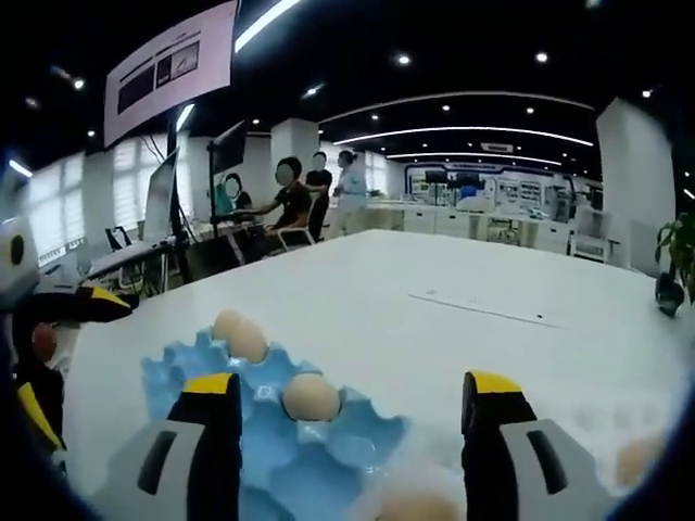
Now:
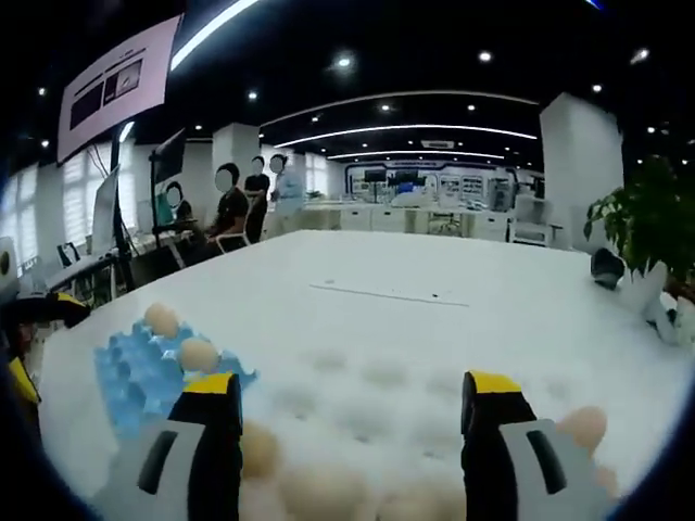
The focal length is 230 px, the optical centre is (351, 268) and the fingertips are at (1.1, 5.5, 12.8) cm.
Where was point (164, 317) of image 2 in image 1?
[243, 331]
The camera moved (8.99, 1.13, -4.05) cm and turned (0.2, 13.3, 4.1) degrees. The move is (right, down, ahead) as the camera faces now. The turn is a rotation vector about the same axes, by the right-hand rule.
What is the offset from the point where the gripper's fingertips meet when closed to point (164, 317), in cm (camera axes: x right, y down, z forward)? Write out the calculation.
Same point in image 1: (243, 331)
Lens distortion: too large to triangulate
Depth: about 20.8 cm
Right of the camera: about -22.9 cm
Down from the camera: about 6.0 cm
From the fingertips = (right, down, depth) - fingertips = (-22.9, 6.0, 20.8) - (1.1, 5.5, 12.8) = (-24.0, 0.5, 8.0) cm
Between the fingers? no
